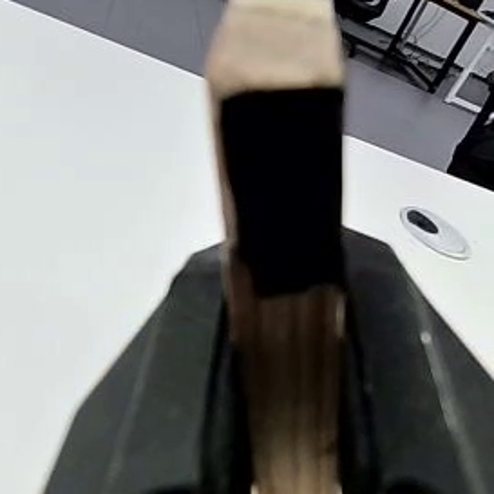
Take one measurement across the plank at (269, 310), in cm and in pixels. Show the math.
Actual span ≈ 1.3 cm
Endpoints: (227, 310), (342, 310)
Span in pixels = 342 − 227 = 115 px
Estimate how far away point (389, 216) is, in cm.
45.1
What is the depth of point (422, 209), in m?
0.490
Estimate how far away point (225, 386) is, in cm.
6.2
